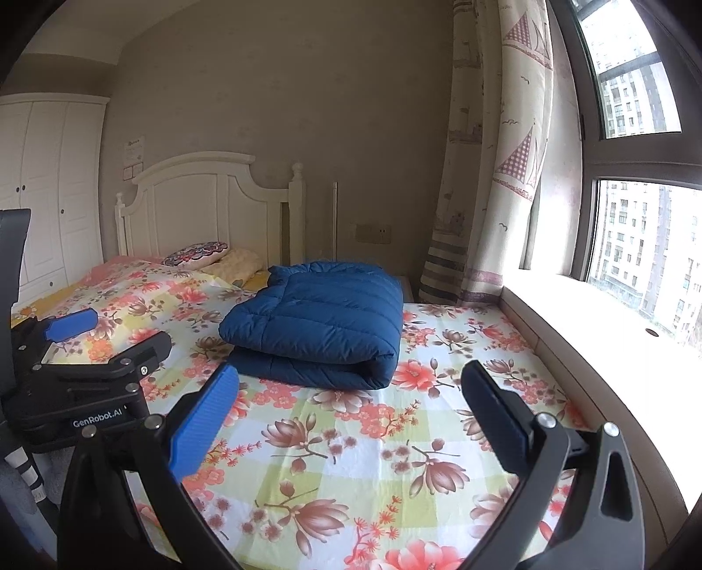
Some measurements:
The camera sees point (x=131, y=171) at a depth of 4.6 feet.
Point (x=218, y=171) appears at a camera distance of 4.4 feet.
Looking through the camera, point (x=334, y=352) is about 1.1 feet away.
